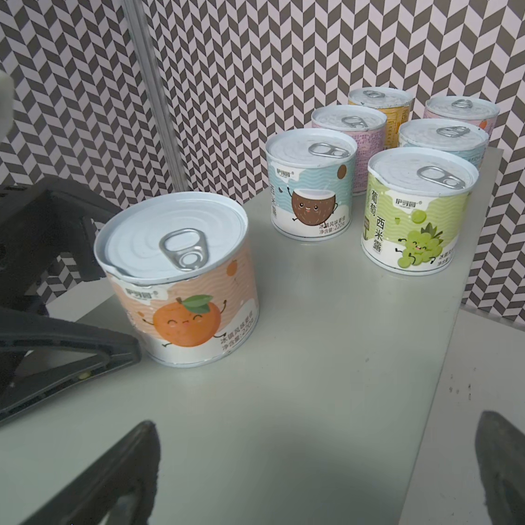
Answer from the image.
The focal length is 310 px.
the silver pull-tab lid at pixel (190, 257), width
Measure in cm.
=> Somewhere near 1.9cm.
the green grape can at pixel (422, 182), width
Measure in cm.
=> Somewhere near 6.5cm.
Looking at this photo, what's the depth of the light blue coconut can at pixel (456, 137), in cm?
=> I'd say 25.0cm.
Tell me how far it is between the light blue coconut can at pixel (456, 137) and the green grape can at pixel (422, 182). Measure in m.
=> Looks like 0.086m.
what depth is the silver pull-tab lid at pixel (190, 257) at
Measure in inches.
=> I'd say 5.8in.
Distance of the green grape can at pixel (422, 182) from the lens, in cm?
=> Approximately 19.7cm.
